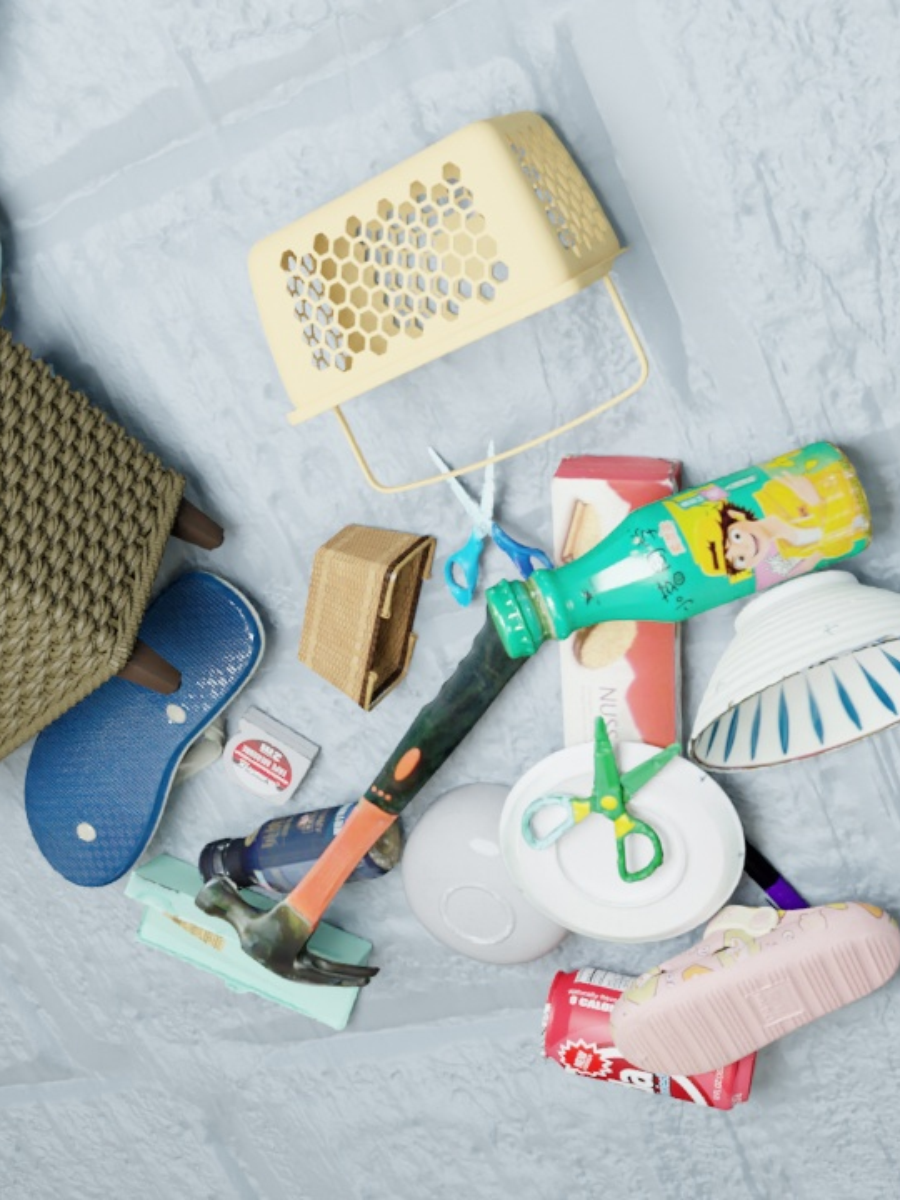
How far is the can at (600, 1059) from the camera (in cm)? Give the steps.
Opposite edges: (545, 1011), (754, 1062)
Real size ≈ 15.1 cm
Apparent size = √((754 − 545)² + (1062 − 1011)²) = 215 px
Focal length ≈ 1530 px
Depth = focal length × real size / apparent size = 1530 × 15.1 / 215 = 107.5 cm
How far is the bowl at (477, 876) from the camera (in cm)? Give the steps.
Opposite edges: (450, 790), (520, 963)
Real size ≈ 13.0 cm
Apparent size = √((520 − 450)² + (963 − 790)²) = 187 px
Depth = focal length × real size / apparent size = 1530 × 13.0 / 187 = 106.4 cm
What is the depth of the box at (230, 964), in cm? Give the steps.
Opposite edges: (124, 889), (362, 990)
Real size ≈ 19.9 cm
Apparent size = √((362 − 124)² + (990 − 889)²) = 259 px
Depth = focal length × real size / apparent size = 1530 × 19.9 / 259 = 117.6 cm
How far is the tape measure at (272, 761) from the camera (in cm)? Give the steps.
Opposite edges: (231, 734), (303, 779)
Real size ≈ 6.2 cm
Apparent size = √((303 − 231)² + (779 − 734)²) = 85 px
Depth = focal length × real size / apparent size = 1530 × 6.2 / 85 = 111.6 cm
